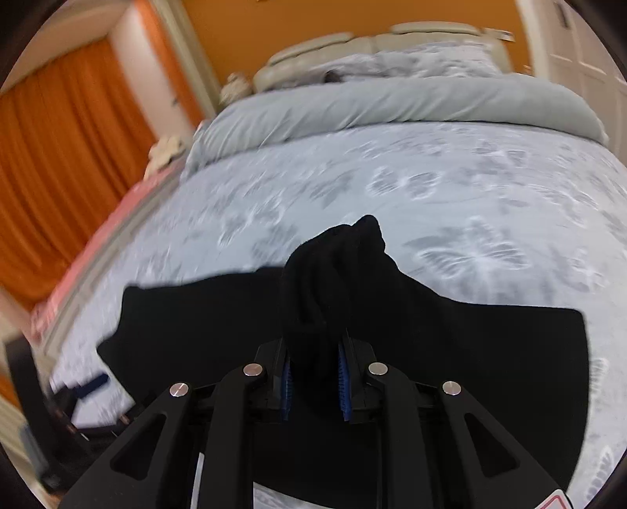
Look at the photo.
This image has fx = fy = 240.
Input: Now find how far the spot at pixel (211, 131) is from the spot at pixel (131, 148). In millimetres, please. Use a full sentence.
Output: The distance separating the spot at pixel (131, 148) and the spot at pixel (211, 131) is roughly 1575 mm.
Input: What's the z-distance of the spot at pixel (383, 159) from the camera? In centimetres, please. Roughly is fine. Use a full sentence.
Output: Along the camera's viewing axis, the spot at pixel (383, 159) is 47 cm out.
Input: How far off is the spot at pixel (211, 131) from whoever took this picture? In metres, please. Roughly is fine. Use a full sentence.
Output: The camera sees the spot at pixel (211, 131) at a depth of 0.92 m.
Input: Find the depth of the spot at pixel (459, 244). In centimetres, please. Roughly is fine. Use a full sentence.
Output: The range from the camera to the spot at pixel (459, 244) is 25 cm.
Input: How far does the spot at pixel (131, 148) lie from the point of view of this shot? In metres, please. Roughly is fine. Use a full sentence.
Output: Along the camera's viewing axis, the spot at pixel (131, 148) is 1.66 m out.
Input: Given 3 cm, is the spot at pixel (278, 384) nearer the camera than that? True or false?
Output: false
